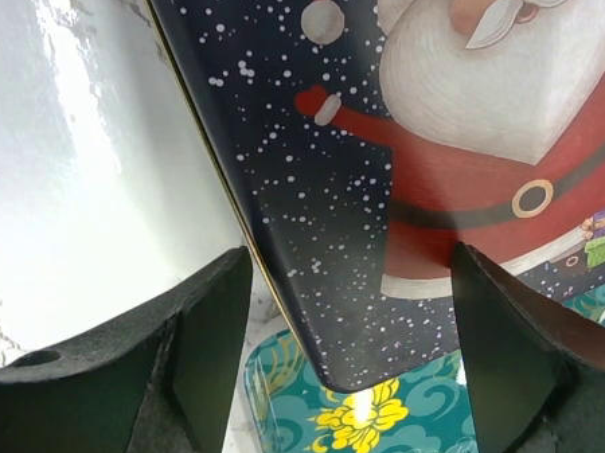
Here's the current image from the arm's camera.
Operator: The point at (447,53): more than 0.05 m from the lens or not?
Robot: yes
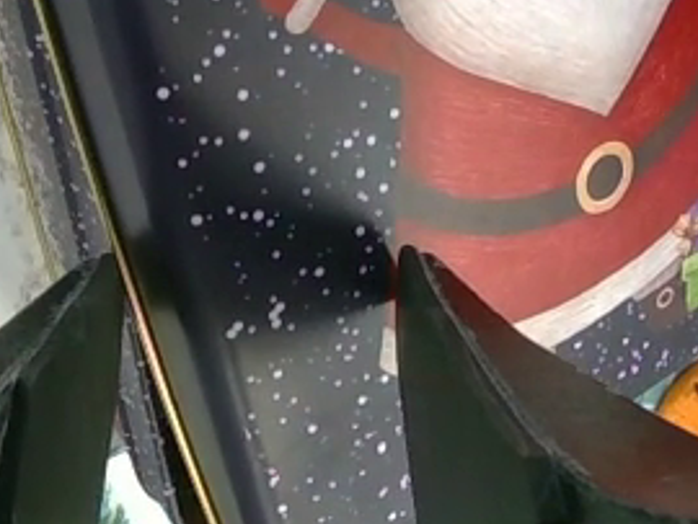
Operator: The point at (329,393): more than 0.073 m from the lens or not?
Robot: yes
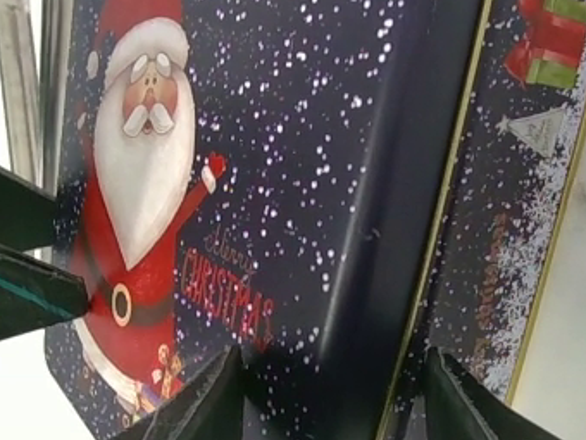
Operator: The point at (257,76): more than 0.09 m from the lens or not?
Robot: yes
